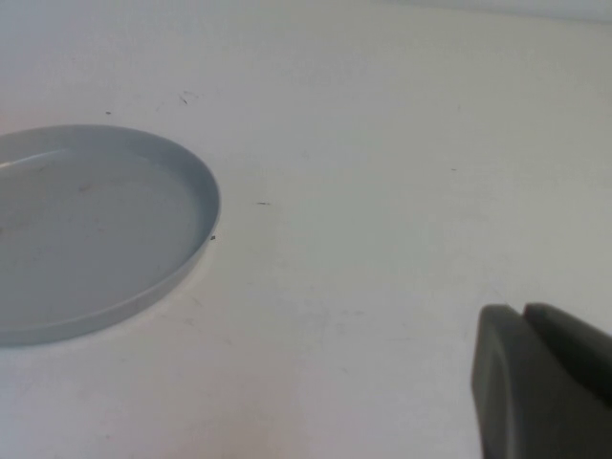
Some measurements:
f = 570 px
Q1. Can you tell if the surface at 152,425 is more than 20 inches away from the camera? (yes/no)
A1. no

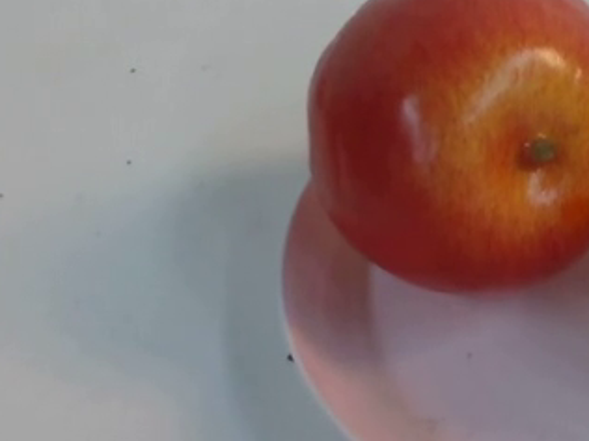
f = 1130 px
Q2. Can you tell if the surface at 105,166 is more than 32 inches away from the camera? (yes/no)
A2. no

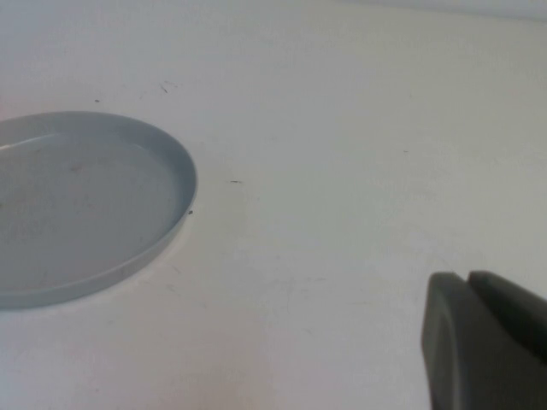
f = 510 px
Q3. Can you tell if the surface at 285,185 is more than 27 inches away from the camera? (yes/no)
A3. no

